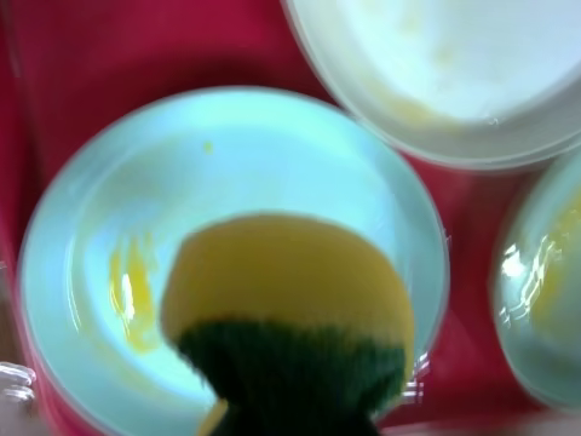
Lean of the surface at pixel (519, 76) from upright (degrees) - 88 deg
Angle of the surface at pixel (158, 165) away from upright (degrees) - 82 deg
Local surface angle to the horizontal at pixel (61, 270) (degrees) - 35 deg
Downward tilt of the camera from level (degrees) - 72 deg
